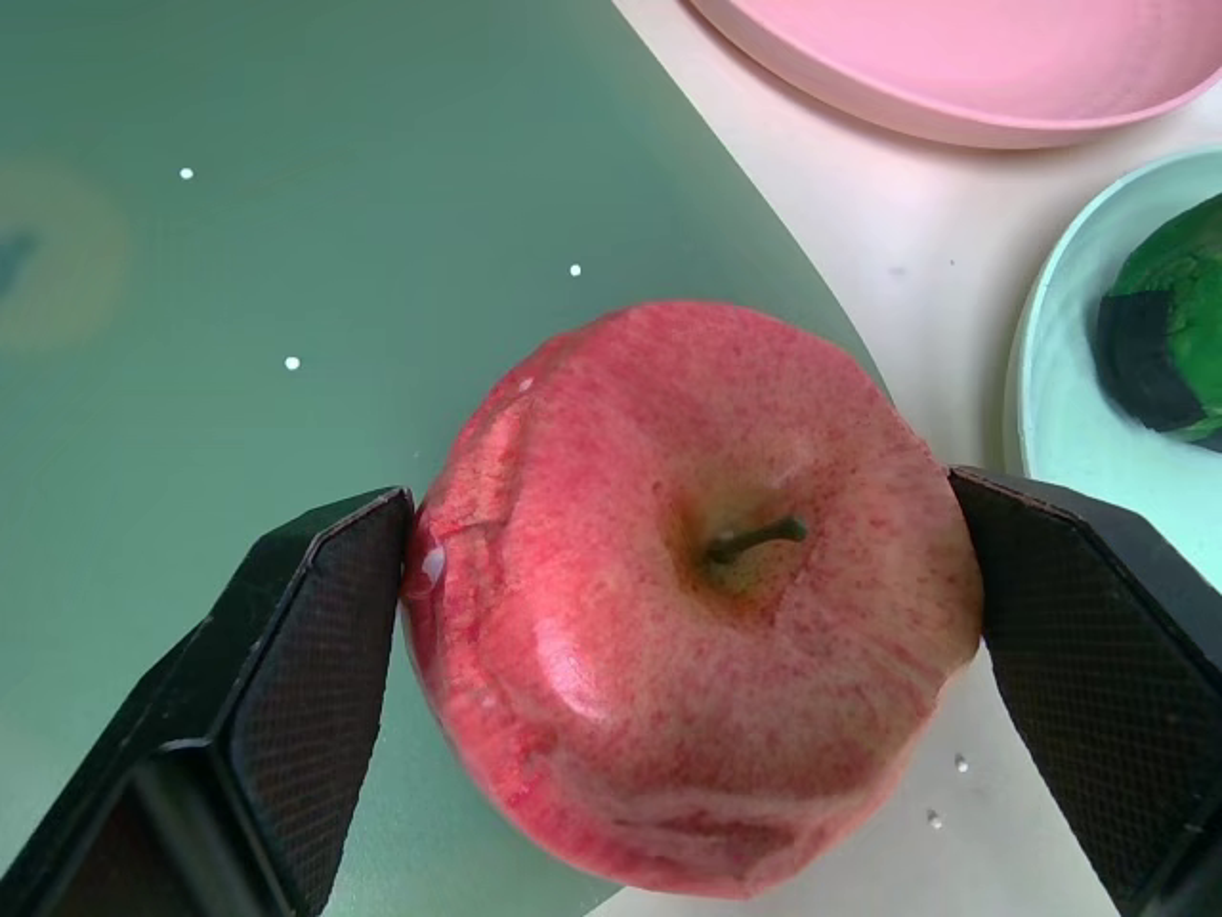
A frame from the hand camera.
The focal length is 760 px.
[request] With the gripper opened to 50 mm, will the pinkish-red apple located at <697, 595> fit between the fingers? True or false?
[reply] False
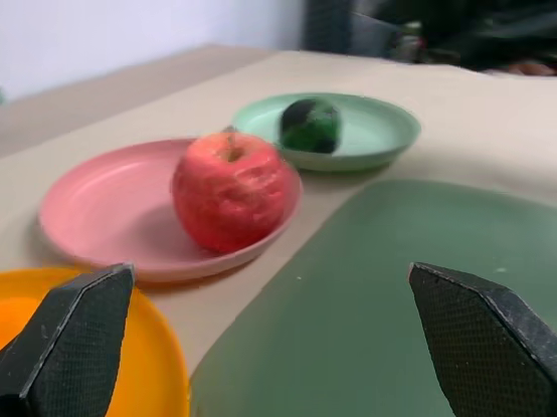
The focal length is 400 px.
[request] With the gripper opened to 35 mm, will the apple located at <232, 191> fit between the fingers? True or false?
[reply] False
